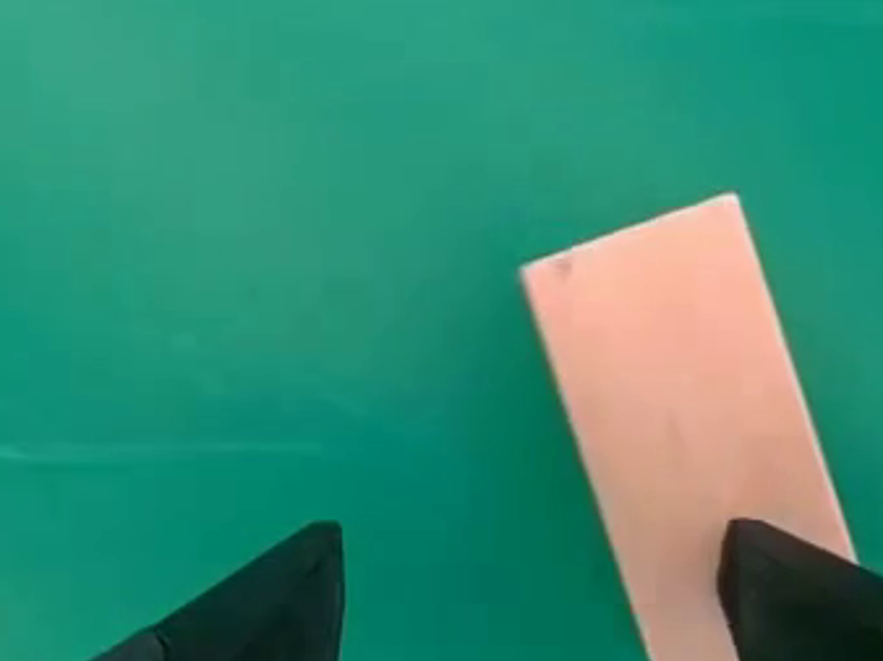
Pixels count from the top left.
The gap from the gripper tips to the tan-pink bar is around 30 millimetres.
